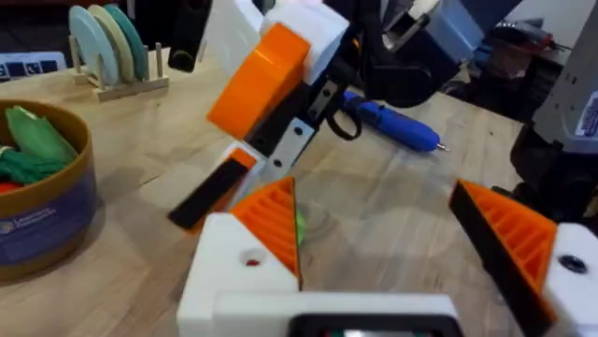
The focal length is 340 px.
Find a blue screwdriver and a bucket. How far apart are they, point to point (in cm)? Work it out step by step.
Blue screwdriver: at (397, 126), depth: about 60.3 cm
Bucket: at (49, 209), depth: about 25.2 cm
Offset across the image: about 37.8 cm
Depth offset = 60.3 - 25.2 = 35.1 cm
Total distance = sqrt(offset across the image^2 + depth offset^2) = sqrt(37.8^2 + 35.1^2) = 51.6 cm
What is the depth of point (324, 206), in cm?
43.5
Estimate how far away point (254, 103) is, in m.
0.159
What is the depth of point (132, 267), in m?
0.310
